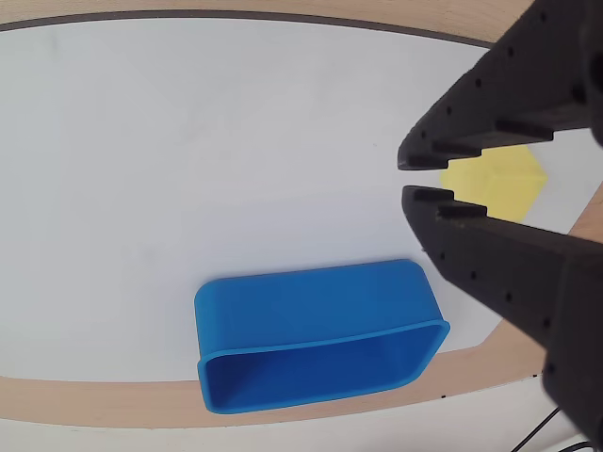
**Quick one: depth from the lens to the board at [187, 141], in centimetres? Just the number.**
21

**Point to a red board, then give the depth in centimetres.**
no red board visible

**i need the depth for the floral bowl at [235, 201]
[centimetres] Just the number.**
can't see any floral bowl

